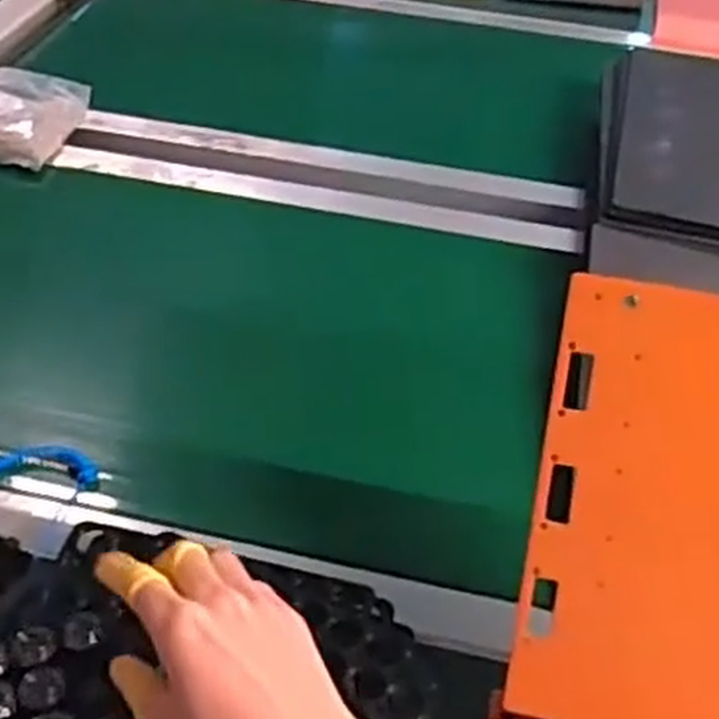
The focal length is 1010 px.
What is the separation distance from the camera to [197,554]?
1.628ft

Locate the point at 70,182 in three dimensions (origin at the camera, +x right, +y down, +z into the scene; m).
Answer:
(-0.295, -0.181, 1.012)

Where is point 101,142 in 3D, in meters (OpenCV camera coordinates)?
(-0.269, -0.226, 1.027)

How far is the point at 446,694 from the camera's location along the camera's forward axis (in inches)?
22.60

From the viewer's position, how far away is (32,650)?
0.511 metres

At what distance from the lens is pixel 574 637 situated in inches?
21.72

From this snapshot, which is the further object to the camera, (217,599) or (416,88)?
(416,88)

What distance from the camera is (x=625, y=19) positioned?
135.0cm

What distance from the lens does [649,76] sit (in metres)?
1.004

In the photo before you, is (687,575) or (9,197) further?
(9,197)

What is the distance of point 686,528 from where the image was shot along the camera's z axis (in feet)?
1.765

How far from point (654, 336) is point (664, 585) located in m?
0.130

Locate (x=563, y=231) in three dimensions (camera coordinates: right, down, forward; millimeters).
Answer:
(187, -119, 923)

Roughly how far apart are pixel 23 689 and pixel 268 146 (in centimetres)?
65.8

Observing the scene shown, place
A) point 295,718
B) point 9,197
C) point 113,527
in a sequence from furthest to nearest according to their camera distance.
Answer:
point 9,197, point 113,527, point 295,718

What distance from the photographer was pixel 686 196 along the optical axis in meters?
0.901

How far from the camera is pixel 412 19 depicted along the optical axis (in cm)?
136.5

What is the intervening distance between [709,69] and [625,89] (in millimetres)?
89

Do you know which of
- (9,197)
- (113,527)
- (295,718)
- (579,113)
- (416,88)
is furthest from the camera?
(416,88)

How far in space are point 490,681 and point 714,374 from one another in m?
0.207

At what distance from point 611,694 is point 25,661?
30.0cm

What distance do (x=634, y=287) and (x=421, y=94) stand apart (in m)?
0.927

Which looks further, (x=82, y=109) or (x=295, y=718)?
(x=82, y=109)
